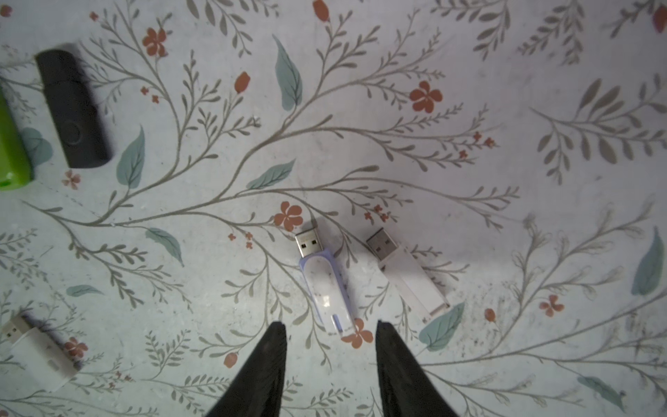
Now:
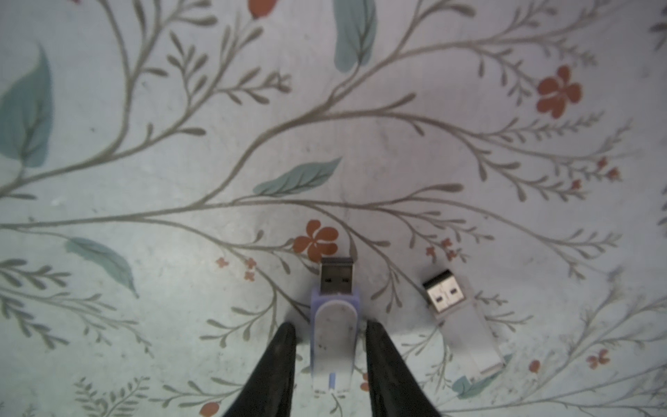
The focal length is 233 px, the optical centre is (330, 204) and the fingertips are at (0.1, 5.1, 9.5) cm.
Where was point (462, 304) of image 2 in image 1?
[396, 252]
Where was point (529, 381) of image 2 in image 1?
[490, 331]
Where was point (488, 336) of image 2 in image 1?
[427, 279]
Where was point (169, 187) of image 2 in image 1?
[200, 190]
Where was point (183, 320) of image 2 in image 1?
[210, 281]
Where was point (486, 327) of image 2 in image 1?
[426, 273]
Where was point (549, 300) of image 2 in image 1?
[479, 249]
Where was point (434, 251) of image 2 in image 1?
[370, 215]
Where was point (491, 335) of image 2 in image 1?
[431, 280]
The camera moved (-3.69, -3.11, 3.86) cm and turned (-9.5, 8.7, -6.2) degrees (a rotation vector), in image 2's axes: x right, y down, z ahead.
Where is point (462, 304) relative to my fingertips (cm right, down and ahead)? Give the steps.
Match in image 1: (396, 252)
Lens distortion: small
Corrected for the turn = (396, 252) rotated by (9.5, -8.7, 6.2) degrees = (355, 217)
Parallax in x = 355 - 462 = -107 px
Pixels from centre = 355 - 330 = 25 px
Depth = (focal length * move right - pixels from centre * move ahead) / parallax = (233 * (-3.69) - 25 * 3.86) / (-107) = (-859.77 - 96.5) / (-107) = -956.27 / (-107) = 8.9 cm
Right of the camera ~ 5.1 cm
Down from the camera ~ 3.6 cm
Offset = (right, down, depth) - fingertips = (5.1, 3.6, 8.9) - (0.1, 5.1, 9.5) = (5.0, -1.5, -0.6) cm
Between the fingers? maybe
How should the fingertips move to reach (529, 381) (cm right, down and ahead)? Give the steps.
Match in image 1: (490, 331)
Lens distortion: small
Corrected for the turn = (490, 331) rotated by (9.5, -8.7, 6.2) degrees = (423, 289)
Parallax in x = 423 - 529 = -106 px
Pixels from centre = 423 - 330 = 93 px
Depth = (focal length * move right - pixels from centre * move ahead) / parallax = (233 * (-3.69) - 93 * 3.86) / (-106) = (-859.77 - 358.98) / (-106) = -1218.75 / (-106) = 11.5 cm
Right of the camera ~ 9.8 cm
Down from the camera ~ 8.2 cm
Offset = (right, down, depth) - fingertips = (9.8, 8.2, 11.5) - (0.1, 5.1, 9.5) = (9.7, 3.1, 2.0) cm
Between the fingers? no
